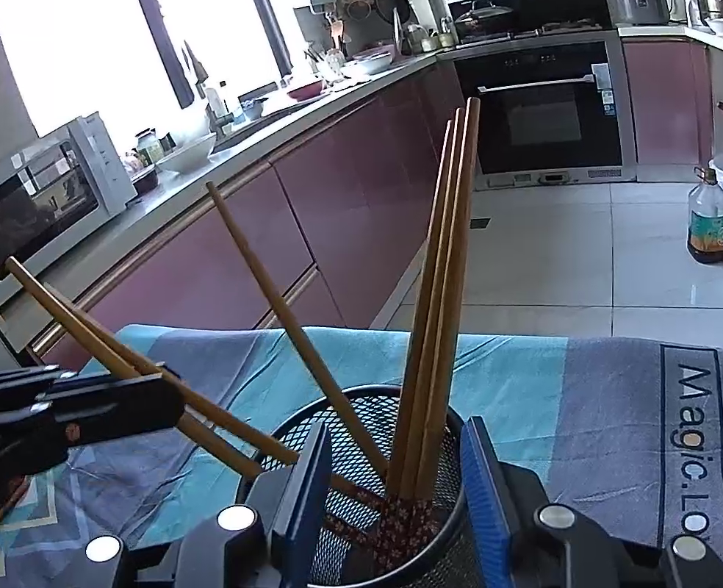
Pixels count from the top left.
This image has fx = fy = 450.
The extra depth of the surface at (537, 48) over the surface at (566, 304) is 36.8 cm.
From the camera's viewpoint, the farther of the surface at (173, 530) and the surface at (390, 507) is the surface at (173, 530).
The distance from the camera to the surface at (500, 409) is 26.0 cm.
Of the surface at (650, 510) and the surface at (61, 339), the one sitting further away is the surface at (61, 339).
